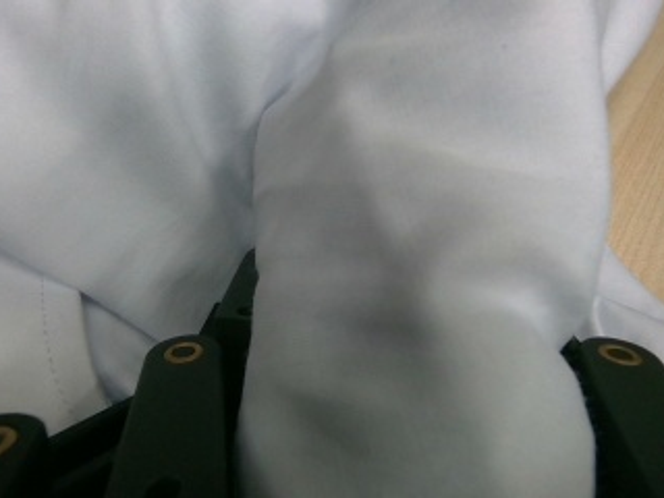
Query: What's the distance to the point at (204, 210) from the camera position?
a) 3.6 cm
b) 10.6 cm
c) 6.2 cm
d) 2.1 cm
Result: b) 10.6 cm
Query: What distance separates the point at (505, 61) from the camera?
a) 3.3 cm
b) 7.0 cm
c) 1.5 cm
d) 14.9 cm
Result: b) 7.0 cm
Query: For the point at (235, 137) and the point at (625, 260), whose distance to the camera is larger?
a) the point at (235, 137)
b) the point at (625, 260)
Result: b) the point at (625, 260)
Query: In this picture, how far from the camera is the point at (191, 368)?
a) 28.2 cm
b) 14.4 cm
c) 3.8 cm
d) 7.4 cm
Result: d) 7.4 cm
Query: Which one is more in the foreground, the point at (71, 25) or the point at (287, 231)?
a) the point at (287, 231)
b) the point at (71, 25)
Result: a) the point at (287, 231)
